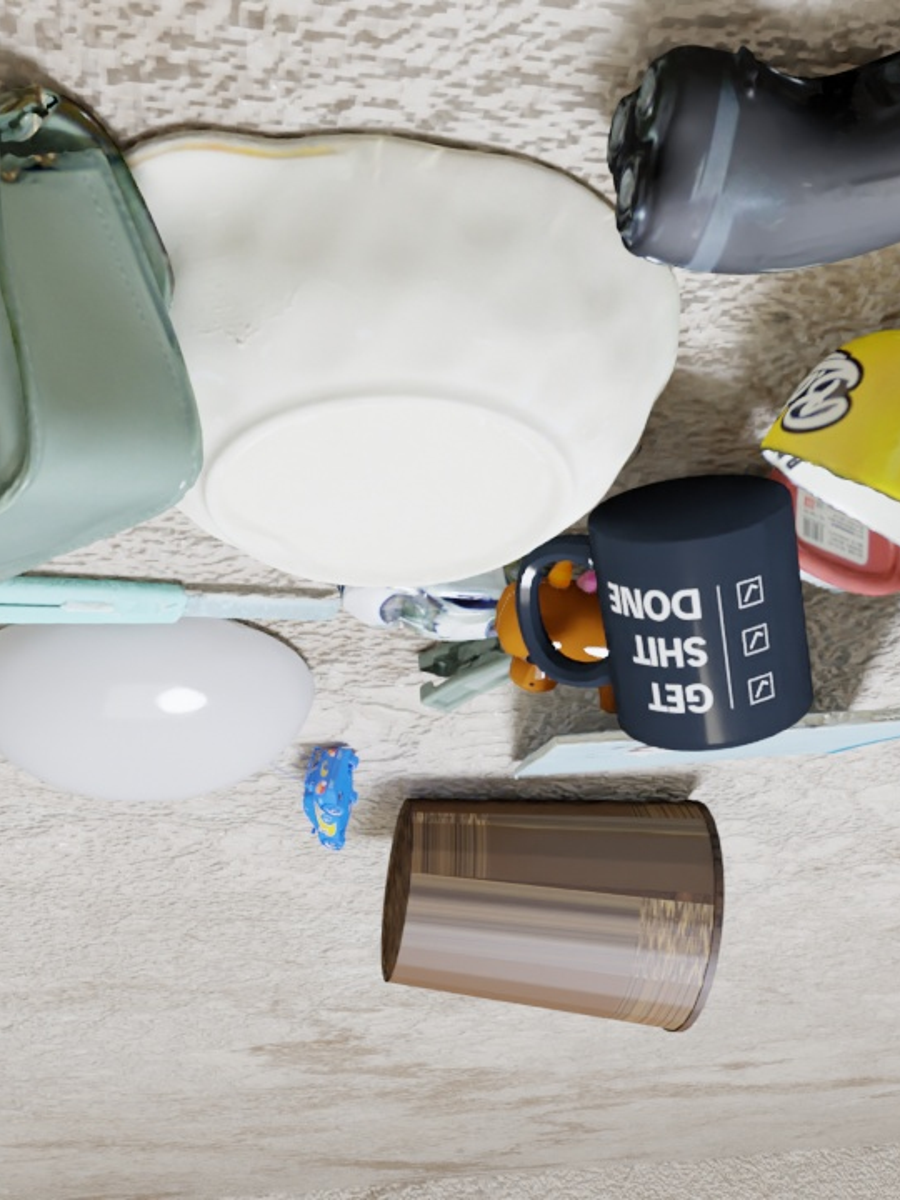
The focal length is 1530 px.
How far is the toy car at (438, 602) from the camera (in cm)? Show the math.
Opposite edges: (338, 601), (516, 576)
True size: about 7.2 cm
Size in pixels = sqrt((516 - 338)^2 + (601 - 576)^2) = 180 px
Distance from the camera = focal length * true size / size in pixels = 1530 * 7.2 / 180 = 61.2 cm
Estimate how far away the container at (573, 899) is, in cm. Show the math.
Opposite edges: (383, 914), (722, 914)
True size: about 19.0 cm
Size in pixels = 722 - 383 = 339 px
Distance from the camera = focal length * true size / size in pixels = 1530 * 19.0 / 339 = 85.8 cm
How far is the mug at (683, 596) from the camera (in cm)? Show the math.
Opposite edges: (516, 611), (803, 611)
True size: about 10.2 cm
Size in pixels = 803 - 516 = 287 px
Distance from the camera = focal length * true size / size in pixels = 1530 * 10.2 / 287 = 54.4 cm
